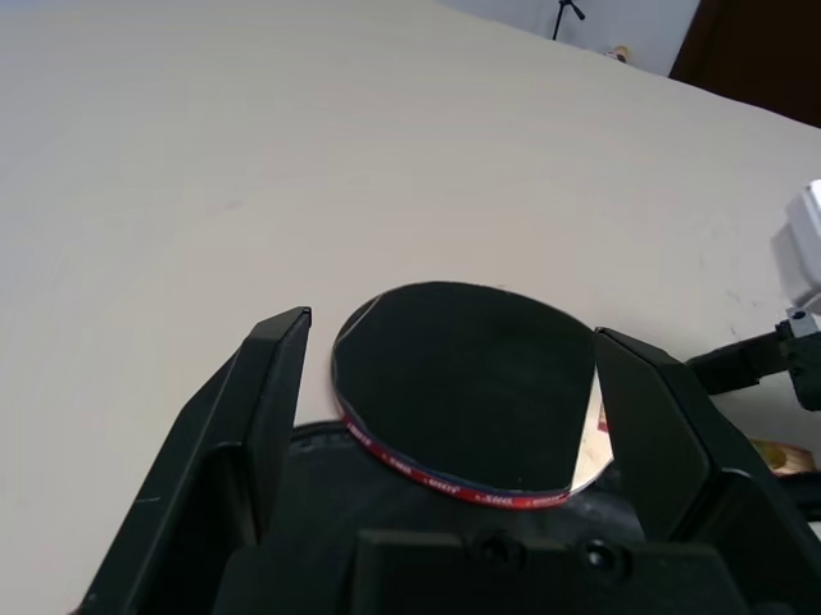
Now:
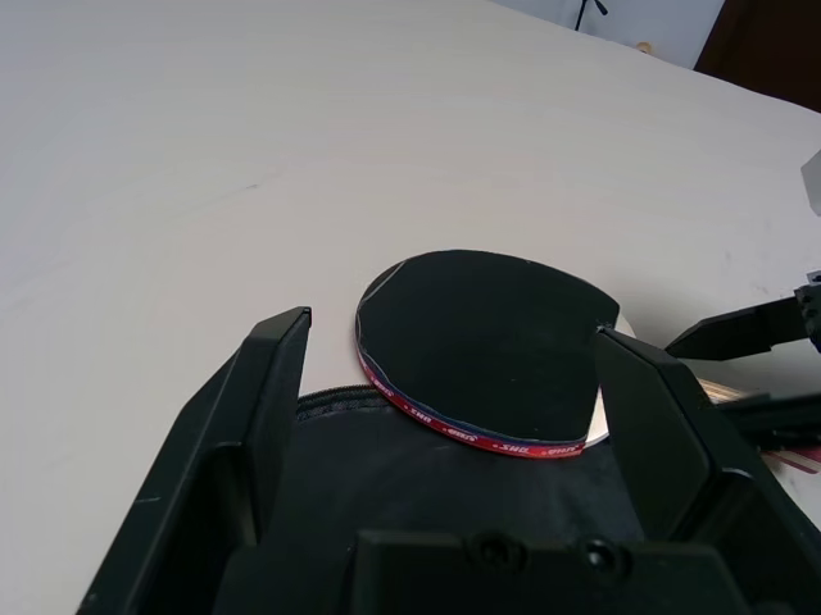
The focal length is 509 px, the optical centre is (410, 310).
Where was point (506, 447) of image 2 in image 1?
[489, 498]
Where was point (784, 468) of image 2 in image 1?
hidden
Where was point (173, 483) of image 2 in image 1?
on the gripper
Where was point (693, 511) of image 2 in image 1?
on the gripper
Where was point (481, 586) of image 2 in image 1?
on the gripper
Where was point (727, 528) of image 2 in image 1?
on the gripper
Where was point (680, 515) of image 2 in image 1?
on the gripper
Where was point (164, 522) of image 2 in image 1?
on the gripper
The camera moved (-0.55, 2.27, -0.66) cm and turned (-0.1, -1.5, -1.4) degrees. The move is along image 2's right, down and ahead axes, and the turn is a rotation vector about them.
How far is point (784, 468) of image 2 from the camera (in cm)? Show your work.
Same point in image 1: hidden, so can't triangulate
Depth: about 25.5 cm
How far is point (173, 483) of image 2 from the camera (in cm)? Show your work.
Same point in image 1: it moves with the camera, so can't triangulate
Depth: about 7.2 cm
